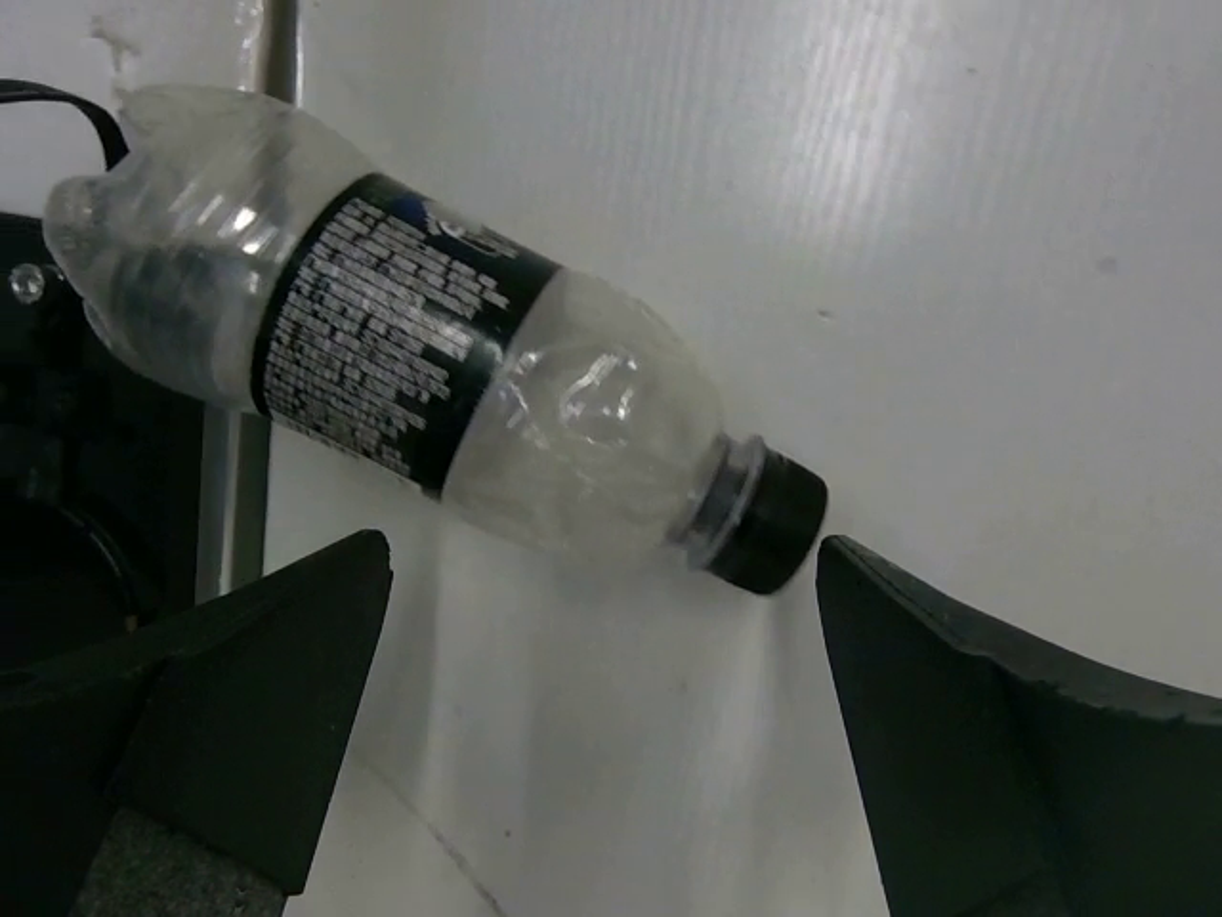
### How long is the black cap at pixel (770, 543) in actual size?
0.028 meters.

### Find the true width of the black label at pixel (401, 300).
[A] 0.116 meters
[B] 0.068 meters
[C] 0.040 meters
C

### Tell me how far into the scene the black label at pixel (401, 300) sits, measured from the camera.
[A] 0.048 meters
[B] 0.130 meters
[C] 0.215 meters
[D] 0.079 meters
B

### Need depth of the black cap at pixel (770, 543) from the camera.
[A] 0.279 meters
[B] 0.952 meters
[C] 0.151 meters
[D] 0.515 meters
C

